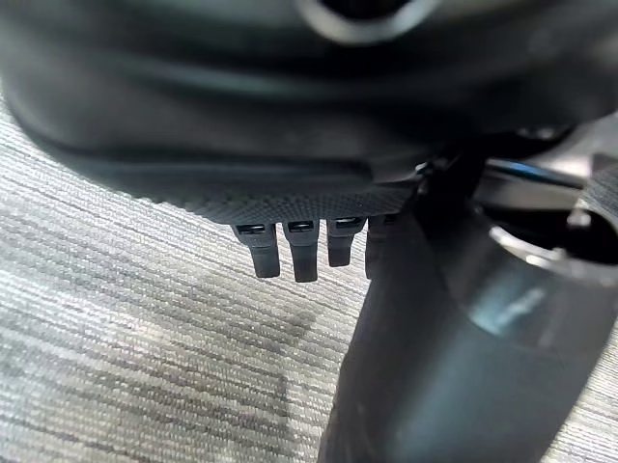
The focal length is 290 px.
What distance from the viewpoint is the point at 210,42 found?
41 millimetres

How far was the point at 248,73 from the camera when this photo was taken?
45 mm

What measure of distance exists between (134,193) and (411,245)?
0.063 metres

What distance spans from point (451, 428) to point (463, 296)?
3.1cm

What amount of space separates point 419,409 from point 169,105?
77 millimetres

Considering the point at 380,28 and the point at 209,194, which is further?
the point at 209,194

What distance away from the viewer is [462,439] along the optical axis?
64mm

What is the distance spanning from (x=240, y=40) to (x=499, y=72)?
1.57 inches

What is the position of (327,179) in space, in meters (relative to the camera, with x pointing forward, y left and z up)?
(0.064, -0.001, 0.014)

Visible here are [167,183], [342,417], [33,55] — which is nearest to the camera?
[33,55]

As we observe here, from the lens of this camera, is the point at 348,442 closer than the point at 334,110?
No

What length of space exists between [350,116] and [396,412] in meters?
0.065

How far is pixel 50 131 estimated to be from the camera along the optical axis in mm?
52

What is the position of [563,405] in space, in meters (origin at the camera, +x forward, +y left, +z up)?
(0.062, -0.051, -0.034)

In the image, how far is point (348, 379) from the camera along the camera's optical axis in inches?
3.39

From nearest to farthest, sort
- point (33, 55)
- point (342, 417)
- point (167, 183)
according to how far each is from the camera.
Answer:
point (33, 55), point (167, 183), point (342, 417)

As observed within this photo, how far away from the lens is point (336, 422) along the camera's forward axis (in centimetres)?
9.0

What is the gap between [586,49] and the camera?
0.145 ft

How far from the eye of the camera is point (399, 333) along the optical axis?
6.8 centimetres

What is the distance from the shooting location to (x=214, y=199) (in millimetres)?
73

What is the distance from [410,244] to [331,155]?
0.089 feet

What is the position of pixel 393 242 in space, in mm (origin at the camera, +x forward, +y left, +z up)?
(74, -18, 0)
